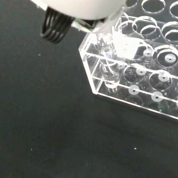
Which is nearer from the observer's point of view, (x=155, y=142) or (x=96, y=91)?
(x=155, y=142)

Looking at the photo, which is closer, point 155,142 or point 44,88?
point 155,142

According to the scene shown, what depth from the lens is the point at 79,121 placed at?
23.0 centimetres

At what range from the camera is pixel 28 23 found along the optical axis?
312 millimetres

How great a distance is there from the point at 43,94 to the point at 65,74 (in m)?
0.034

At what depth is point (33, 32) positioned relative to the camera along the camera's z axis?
302mm

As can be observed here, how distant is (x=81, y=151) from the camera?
0.215 meters

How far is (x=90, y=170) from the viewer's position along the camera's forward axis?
0.673 feet

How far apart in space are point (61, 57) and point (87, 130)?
98 mm

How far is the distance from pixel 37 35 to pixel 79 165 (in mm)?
176

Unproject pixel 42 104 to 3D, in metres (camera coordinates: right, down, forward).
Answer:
(-0.051, 0.017, 0.246)

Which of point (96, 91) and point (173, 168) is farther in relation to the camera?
point (96, 91)

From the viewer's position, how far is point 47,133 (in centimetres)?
22.9

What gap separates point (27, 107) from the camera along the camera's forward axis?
0.811 feet

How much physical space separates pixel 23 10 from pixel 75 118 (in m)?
0.187

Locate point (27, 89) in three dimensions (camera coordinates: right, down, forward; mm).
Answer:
(-69, 0, 259)

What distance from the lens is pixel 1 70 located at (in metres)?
0.279

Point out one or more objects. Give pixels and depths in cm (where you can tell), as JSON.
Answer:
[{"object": "rack", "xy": [168, 85], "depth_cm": 23.0}, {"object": "clear test tube", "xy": [110, 69]}]
